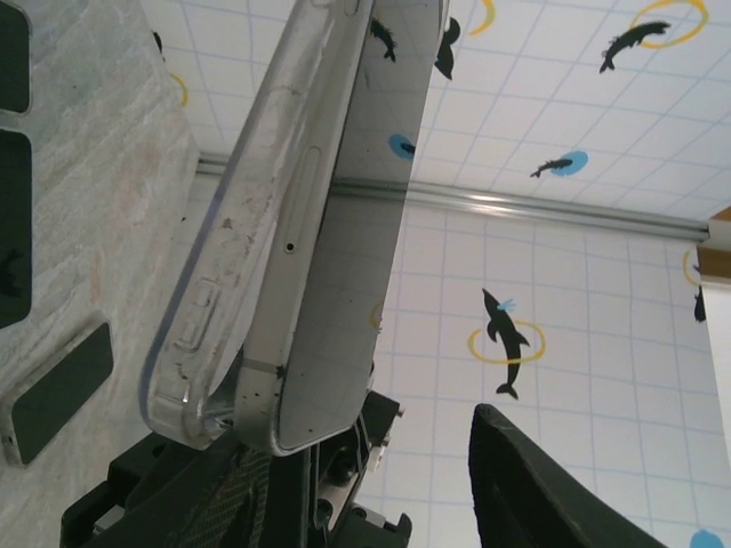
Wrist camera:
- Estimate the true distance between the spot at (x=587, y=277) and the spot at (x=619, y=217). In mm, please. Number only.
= 133
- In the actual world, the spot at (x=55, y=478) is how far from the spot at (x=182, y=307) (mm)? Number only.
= 505
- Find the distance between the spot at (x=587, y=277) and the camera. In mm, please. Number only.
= 818
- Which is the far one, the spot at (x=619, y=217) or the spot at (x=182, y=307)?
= spot at (x=619, y=217)
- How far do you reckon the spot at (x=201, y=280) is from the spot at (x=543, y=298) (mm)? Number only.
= 801
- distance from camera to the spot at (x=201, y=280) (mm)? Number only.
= 77
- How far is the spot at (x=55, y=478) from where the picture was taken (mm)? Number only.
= 447
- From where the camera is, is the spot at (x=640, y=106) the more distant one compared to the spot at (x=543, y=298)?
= No
